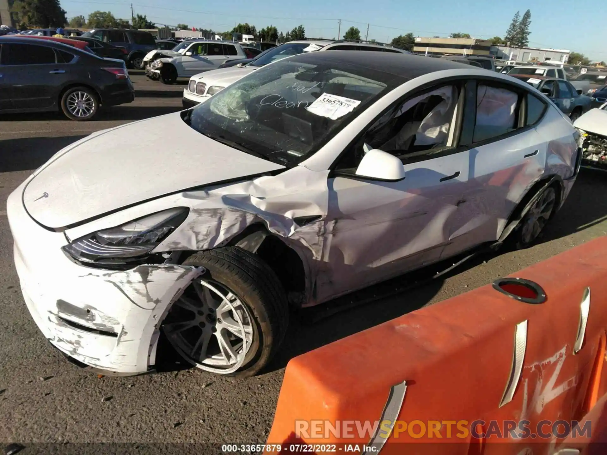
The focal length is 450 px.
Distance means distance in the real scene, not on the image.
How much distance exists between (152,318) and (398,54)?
9.58ft

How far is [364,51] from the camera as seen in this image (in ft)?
12.5

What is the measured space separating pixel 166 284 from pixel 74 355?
622 millimetres

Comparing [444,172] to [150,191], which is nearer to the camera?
[150,191]

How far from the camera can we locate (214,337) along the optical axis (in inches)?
101

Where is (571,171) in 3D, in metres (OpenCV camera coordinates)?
(2.58, -0.54, 4.34)

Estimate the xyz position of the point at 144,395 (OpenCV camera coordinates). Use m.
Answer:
(-0.83, 0.87, 2.35)

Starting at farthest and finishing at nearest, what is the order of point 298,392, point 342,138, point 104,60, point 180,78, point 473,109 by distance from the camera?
1. point 180,78
2. point 104,60
3. point 473,109
4. point 342,138
5. point 298,392

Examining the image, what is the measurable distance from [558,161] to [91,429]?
161 inches

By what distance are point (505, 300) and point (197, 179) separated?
158 centimetres

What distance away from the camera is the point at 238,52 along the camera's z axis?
59.4 feet

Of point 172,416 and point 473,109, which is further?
point 473,109

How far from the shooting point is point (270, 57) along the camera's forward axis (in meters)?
10.1

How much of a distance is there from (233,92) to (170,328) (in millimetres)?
2023

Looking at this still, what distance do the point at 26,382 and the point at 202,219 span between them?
4.26 ft

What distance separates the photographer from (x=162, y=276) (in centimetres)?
209

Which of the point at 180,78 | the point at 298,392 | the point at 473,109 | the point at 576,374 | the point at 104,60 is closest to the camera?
the point at 298,392

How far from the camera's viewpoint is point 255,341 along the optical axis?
7.63 ft

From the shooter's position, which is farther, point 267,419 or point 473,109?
point 473,109

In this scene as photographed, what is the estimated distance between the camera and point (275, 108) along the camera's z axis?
315 centimetres

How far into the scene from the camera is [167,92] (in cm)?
1500

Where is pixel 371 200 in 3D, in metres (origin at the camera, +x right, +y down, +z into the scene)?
(0.40, -0.16, 2.66)

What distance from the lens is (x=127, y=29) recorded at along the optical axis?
23.5 metres
